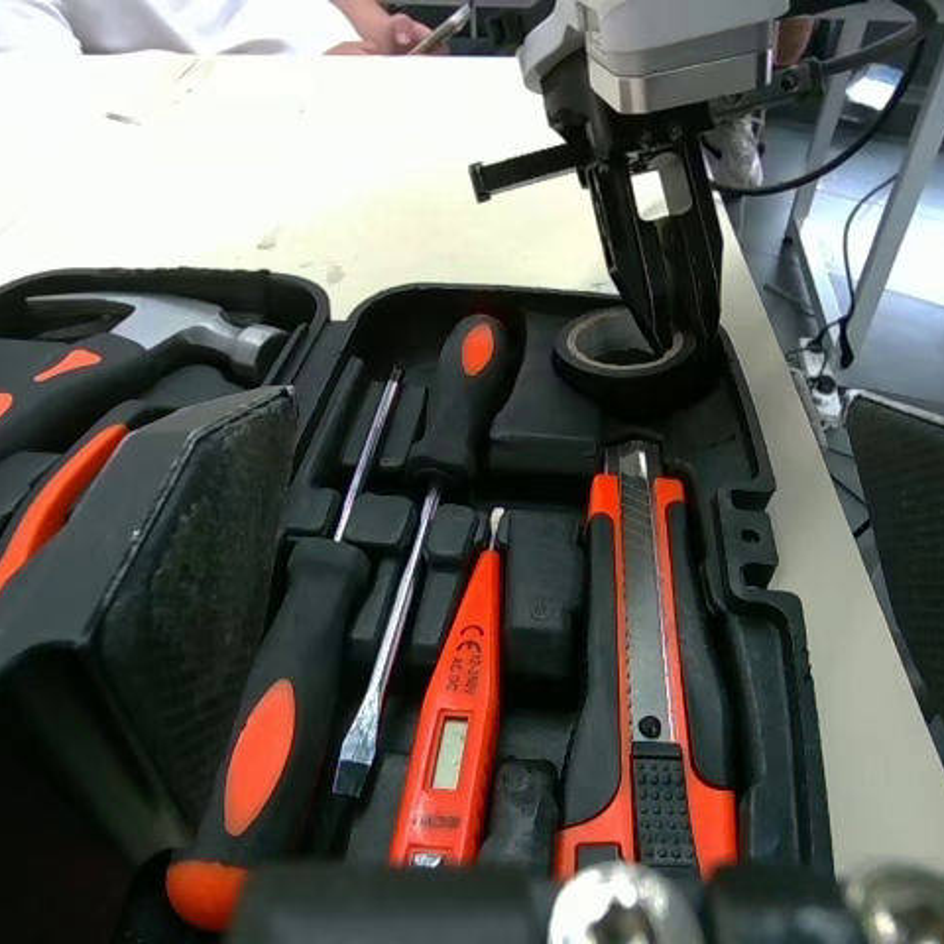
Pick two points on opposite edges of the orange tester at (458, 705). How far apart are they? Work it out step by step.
Real size ≈ 1.8 cm
Opposite edges: (423, 698), (499, 714)
Apparent size = √((499 − 423)² + (714 − 698)²) = 78 px
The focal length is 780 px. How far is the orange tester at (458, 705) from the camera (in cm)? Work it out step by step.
Distance = focal length × real size / apparent size = 780 × 1.8 / 78 = 18.0 cm
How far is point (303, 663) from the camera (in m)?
0.18
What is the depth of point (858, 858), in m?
0.17
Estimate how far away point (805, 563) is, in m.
0.23
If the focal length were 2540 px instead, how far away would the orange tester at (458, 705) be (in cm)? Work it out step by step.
Distance = focal length × real size / apparent size = 2540 × 1.8 / 78 = 58.6 cm
